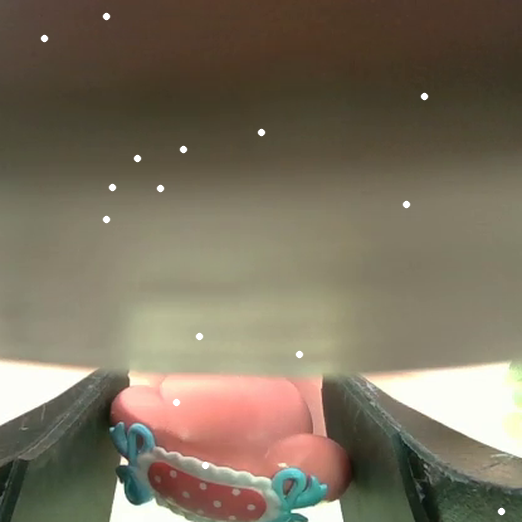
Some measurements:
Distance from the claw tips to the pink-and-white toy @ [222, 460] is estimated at five centimetres.
